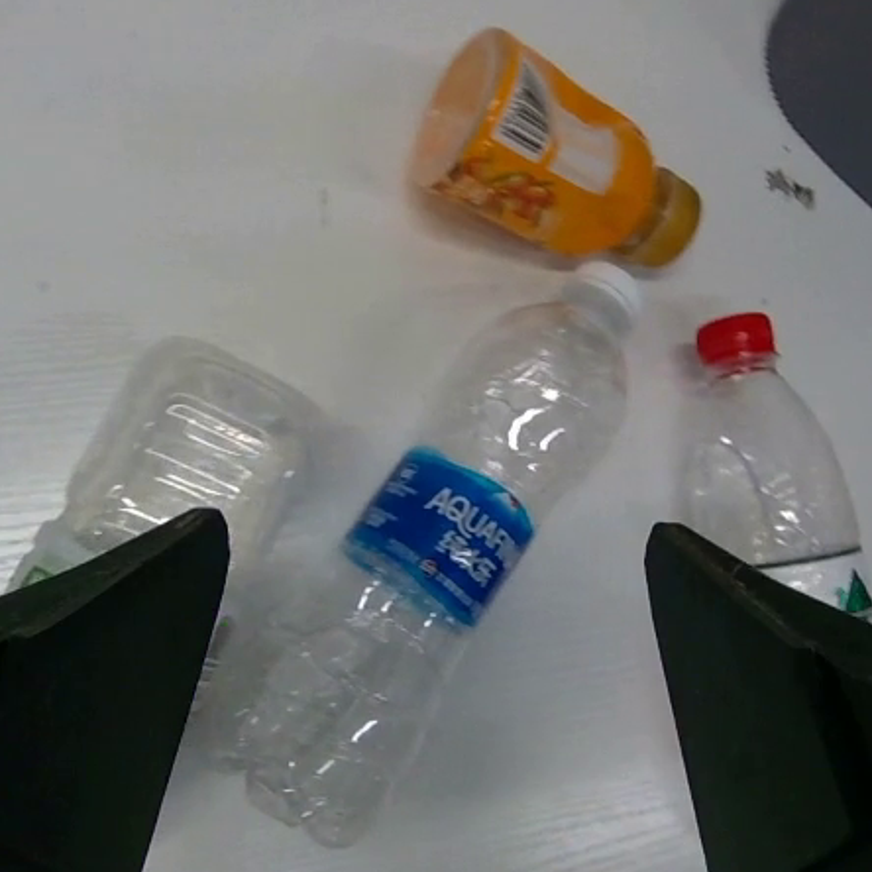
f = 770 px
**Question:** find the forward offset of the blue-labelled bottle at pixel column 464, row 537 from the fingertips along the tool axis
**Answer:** approx. 2.0 in

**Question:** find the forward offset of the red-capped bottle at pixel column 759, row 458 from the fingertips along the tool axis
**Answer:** approx. 4.7 in

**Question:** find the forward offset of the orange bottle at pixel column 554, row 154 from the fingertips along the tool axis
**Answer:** approx. 6.8 in

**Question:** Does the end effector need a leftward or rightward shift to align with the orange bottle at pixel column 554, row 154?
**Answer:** right

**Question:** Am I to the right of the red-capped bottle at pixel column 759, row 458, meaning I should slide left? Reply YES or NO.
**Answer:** NO

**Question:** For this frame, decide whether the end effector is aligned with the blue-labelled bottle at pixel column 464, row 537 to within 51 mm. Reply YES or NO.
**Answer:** NO

